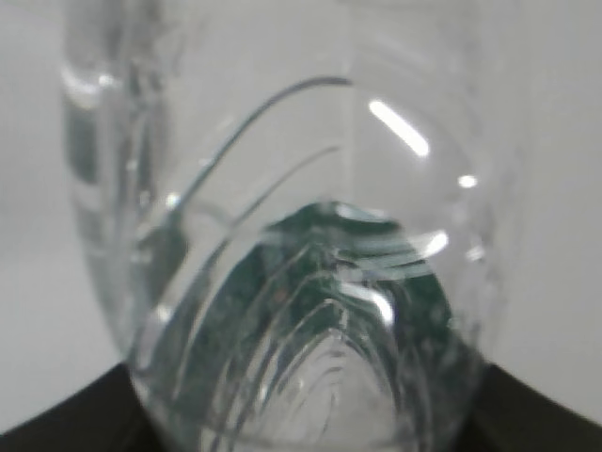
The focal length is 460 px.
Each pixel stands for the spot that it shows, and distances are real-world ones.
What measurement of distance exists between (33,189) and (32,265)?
0.054m

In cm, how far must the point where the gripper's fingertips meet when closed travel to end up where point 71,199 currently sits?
26.2

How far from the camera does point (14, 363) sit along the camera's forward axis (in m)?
0.327

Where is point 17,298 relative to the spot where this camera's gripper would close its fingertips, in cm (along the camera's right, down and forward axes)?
(-19.2, 3.5, 19.3)

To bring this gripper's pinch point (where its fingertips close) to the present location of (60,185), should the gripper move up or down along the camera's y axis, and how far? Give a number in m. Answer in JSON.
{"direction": "up", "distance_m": 0.042}

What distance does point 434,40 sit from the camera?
13.45 inches

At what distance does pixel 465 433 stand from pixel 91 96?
12.23 inches

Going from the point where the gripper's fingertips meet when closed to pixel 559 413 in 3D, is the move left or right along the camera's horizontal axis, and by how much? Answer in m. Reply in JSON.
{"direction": "right", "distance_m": 0.038}

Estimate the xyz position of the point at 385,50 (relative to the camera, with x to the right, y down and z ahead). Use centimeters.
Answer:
(6.1, -11.8, 34.4)

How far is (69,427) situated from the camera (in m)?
0.064

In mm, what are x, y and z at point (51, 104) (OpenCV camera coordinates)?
(-158, -66, 292)

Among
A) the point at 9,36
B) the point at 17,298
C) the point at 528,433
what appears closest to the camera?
the point at 528,433

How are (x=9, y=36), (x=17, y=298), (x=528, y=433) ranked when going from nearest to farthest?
(x=528, y=433) < (x=9, y=36) < (x=17, y=298)

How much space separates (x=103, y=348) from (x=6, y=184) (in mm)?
188

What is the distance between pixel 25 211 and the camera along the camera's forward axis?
0.300m

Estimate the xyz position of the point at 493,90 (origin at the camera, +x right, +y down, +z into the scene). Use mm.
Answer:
(138, -86, 337)

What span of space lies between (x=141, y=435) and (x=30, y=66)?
0.906 feet

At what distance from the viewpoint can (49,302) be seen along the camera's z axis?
34.0cm

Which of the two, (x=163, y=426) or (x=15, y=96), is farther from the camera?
(x=15, y=96)

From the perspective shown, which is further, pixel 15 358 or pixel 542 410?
pixel 15 358

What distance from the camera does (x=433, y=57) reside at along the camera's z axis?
342 mm

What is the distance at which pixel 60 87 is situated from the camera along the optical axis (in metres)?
0.295

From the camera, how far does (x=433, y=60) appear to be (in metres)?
0.342

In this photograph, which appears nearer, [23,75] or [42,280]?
[23,75]

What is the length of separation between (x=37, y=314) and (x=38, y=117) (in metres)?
0.142

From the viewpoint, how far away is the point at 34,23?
0.268 metres

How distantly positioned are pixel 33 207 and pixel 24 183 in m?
0.019
